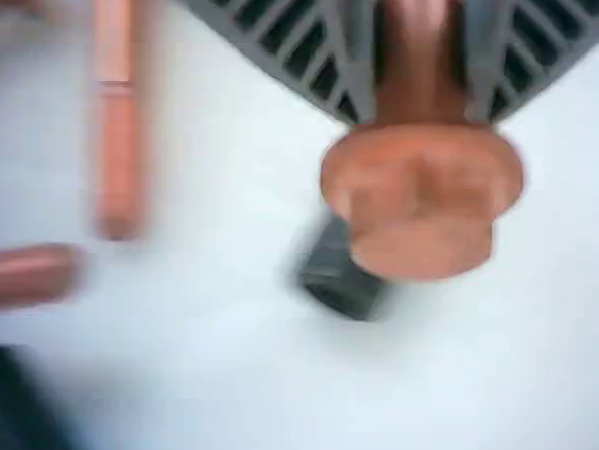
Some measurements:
Work out whether the spot at [85, 238] or the spot at [558, 104] is the more distant one. Answer: The spot at [85, 238].
Distance of the spot at [518, 133] from the lens? Answer: Approximately 18.9 cm.
Tell me how far into the scene the spot at [157, 161] sits, measured from the camera. Answer: It's roughly 19.3 cm from the lens.
How far does the spot at [157, 187] lie from the point of view of this shot? Answer: The camera is 19.9 cm from the spot at [157, 187].
